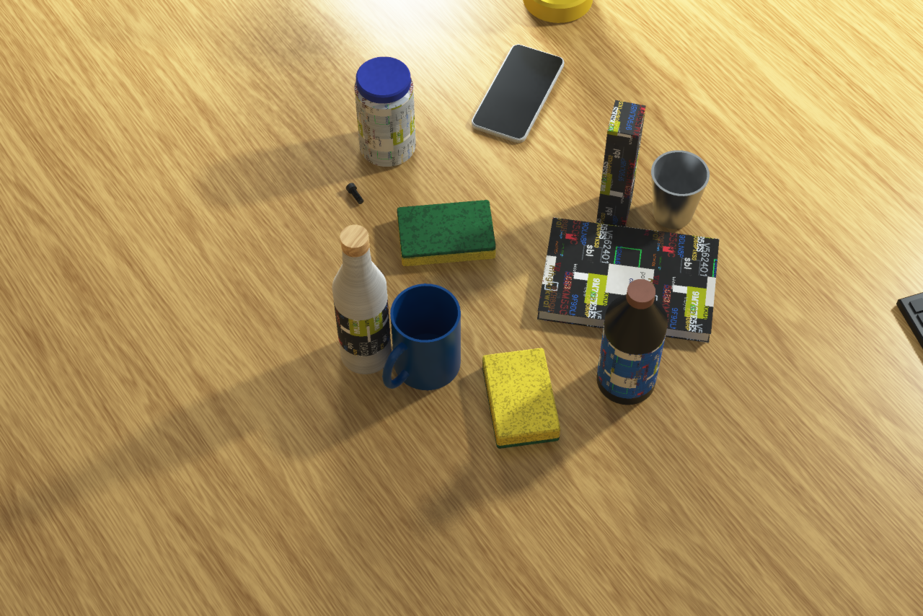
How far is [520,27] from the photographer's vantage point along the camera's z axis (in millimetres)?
2085

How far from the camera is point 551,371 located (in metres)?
1.78

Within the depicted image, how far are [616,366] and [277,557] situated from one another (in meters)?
0.42

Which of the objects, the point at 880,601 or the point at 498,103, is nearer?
the point at 880,601

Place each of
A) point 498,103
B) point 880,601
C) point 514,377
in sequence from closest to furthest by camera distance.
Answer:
point 880,601 → point 514,377 → point 498,103

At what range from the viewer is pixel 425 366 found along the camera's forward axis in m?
1.73

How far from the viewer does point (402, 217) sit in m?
1.88

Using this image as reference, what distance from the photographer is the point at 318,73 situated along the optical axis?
2.04m

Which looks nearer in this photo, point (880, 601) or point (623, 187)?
point (880, 601)

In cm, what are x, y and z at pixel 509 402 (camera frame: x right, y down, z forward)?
(5.4, 10.7, 173.0)

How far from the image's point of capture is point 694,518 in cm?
168.0

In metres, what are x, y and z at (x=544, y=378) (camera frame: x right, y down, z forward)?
(0.094, 0.080, 1.748)

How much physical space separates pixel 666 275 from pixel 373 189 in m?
0.39

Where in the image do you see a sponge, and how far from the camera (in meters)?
(445, 233), 1.864 meters

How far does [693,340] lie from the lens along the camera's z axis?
5.926 ft

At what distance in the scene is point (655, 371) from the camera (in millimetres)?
1722

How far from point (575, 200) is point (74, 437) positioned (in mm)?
671

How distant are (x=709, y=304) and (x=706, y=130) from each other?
0.29m
